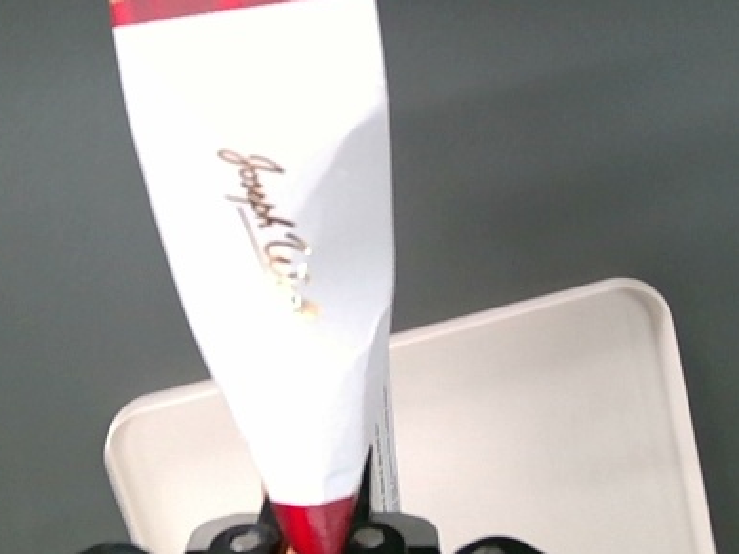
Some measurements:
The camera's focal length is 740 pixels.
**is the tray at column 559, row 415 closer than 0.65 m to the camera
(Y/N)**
Y

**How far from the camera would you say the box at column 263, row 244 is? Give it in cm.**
10.5 cm, roughly.

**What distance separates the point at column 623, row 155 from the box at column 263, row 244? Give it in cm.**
Just about 37.7 cm.

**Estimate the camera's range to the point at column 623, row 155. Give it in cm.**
It's 43.7 cm away.

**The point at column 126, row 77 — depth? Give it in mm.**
Looks like 105 mm.

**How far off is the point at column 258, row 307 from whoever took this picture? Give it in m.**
Its depth is about 0.107 m.

